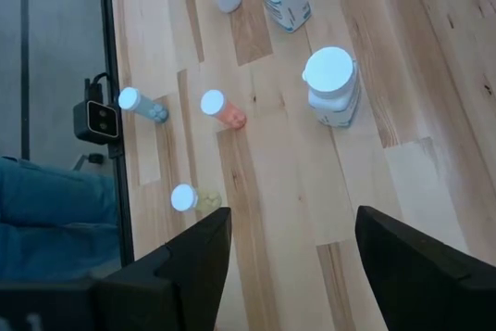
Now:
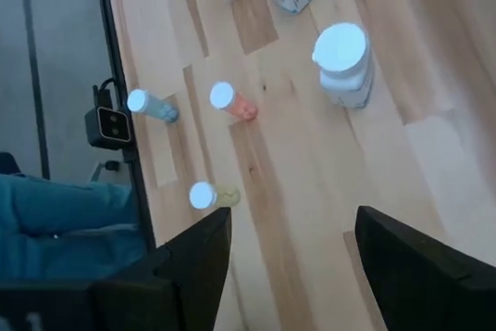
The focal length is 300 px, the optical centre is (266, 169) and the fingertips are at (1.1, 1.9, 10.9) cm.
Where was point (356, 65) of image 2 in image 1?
[342, 87]
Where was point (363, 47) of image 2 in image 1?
[350, 71]
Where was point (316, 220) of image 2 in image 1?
[292, 231]
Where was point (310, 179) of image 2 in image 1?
[290, 191]
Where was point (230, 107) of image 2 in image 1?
[220, 114]
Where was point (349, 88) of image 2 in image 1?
[334, 108]
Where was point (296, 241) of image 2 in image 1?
[272, 251]
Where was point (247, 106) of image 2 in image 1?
[237, 114]
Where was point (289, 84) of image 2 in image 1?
[279, 98]
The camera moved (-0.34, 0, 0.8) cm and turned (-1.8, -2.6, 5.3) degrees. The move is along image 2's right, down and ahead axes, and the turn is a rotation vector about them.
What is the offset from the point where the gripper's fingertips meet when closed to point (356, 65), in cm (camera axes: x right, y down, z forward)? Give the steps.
In image 1: (342, 87)
Lens distortion: small
With the camera's turn undone = (342, 87) rotated by (1.8, 2.6, -5.3) degrees = (349, 68)
Disparity in x = 349 − 356 = -7 px, too small to triangulate
Depth by eye ≈ 22.5 cm
Right of the camera = (x − centre x) × depth ÷ focal length = (356 − 266) × 22.5 ÷ 300 = 6.8 cm
Down from the camera = (y − centre y) × depth ÷ focal length = (65 − 169) × 22.5 ÷ 300 = -7.8 cm
From the fingertips = (right, down, depth) − fingertips = (6.8, -7.8, 22.5) − (1.1, 1.9, 10.9) = (5.7, -9.7, 11.6) cm
Between the fingers? no
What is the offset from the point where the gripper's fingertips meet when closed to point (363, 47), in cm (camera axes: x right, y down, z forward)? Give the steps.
In image 1: (350, 71)
Lens distortion: small
With the camera's turn undone = (350, 71) rotated by (1.8, 2.6, -5.3) degrees = (356, 51)
Disparity in x = 356 − 363 = -7 px, too small to triangulate
Depth by eye ≈ 22.1 cm
Right of the camera = (x − centre x) × depth ÷ focal length = (363 − 266) × 22.1 ÷ 300 = 7.1 cm
Down from the camera = (y − centre y) × depth ÷ focal length = (47 − 169) × 22.1 ÷ 300 = -9.0 cm
From the fingertips = (right, down, depth) − fingertips = (7.1, -9.0, 22.1) − (1.1, 1.9, 10.9) = (6.0, -10.9, 11.2) cm
Between the fingers? no
